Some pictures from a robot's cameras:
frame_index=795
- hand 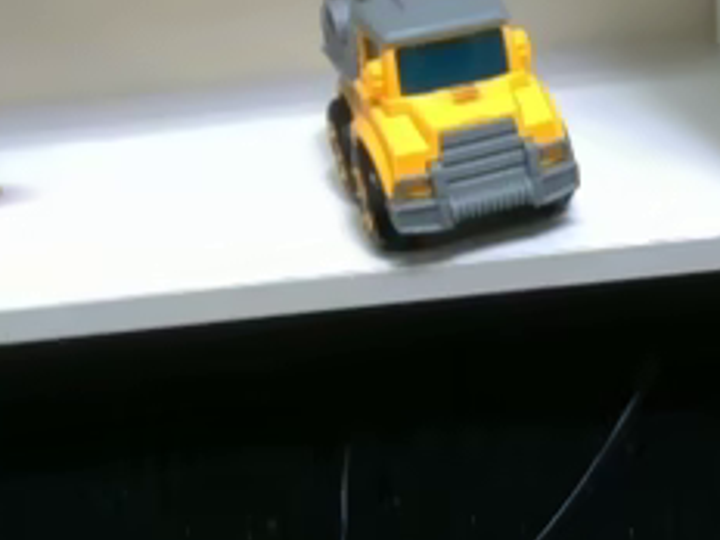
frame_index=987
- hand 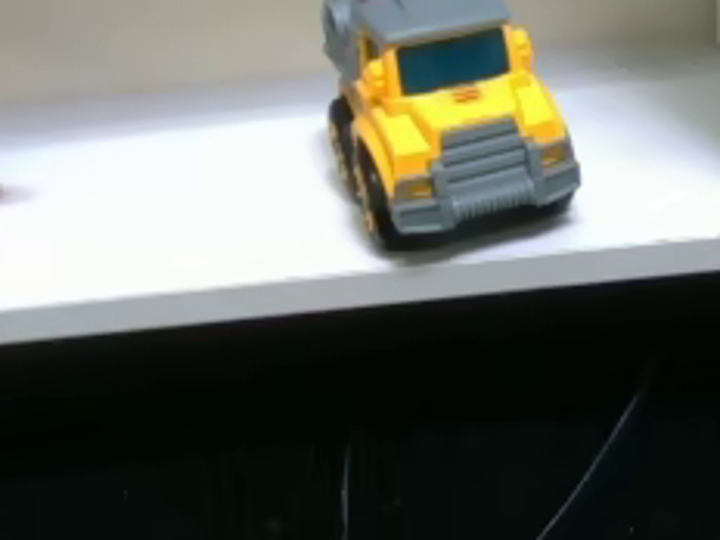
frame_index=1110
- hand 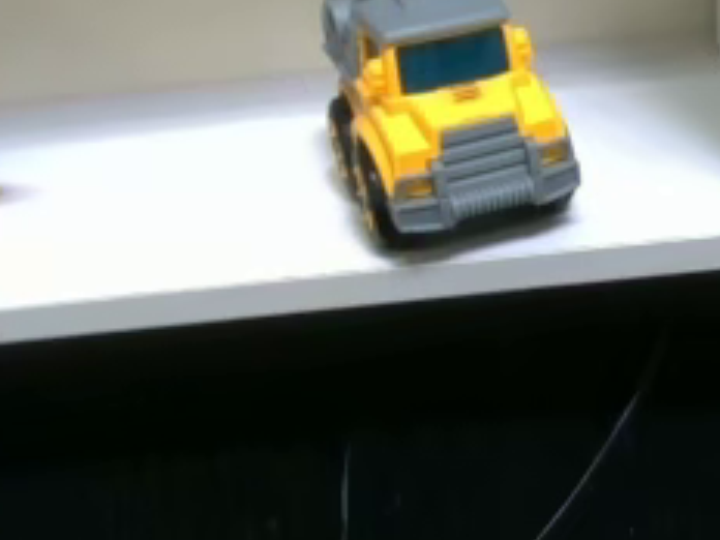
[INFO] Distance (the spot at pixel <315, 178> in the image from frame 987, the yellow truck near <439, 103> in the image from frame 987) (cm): 8.9
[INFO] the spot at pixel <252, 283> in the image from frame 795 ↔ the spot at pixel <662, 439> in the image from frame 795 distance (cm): 15.3
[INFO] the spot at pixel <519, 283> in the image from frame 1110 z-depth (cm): 30.0
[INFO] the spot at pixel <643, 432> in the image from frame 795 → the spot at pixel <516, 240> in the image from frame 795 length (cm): 10.1
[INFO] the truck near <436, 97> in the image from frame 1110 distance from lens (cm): 29.0
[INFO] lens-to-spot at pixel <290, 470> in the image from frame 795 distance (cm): 37.9
